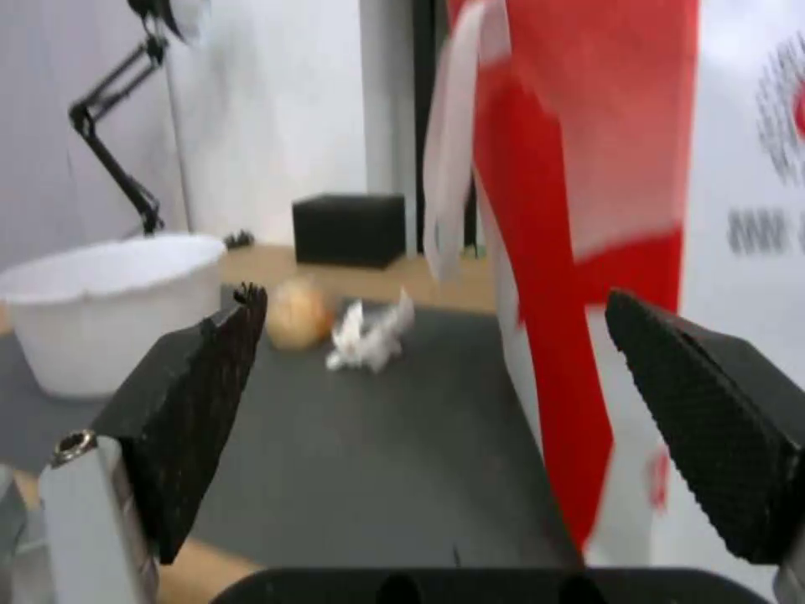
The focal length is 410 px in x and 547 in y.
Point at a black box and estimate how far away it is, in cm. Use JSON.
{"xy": [340, 229], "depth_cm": 77.2}
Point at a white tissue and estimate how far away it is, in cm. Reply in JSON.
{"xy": [365, 342], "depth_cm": 43.1}
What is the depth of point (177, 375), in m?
0.08
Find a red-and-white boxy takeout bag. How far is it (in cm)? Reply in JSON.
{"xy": [627, 131], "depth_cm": 16.6}
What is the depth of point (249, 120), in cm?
95.2
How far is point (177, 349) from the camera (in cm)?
8.6
